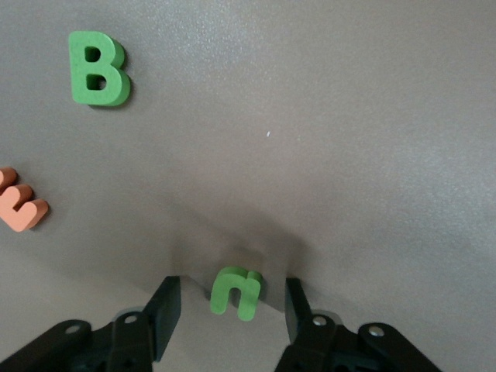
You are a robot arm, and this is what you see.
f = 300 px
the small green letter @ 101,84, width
0.02 m
